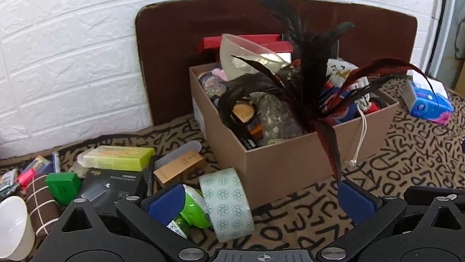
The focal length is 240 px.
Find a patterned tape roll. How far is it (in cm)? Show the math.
Pixel: (228, 202)
Endpoints: (206, 211), (247, 199)
Apparent size = sqrt((247 - 206)^2 + (211 - 199)^2) = 43 px
True size: about 4.7 cm
Distance from the camera = focal length * true size / apparent size = 240 * 4.7 / 43 = 26.2 cm
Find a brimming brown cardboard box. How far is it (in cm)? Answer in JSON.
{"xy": [305, 162], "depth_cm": 32.4}
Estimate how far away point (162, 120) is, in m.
0.502
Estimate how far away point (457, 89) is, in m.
1.139
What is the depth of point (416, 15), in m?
0.718
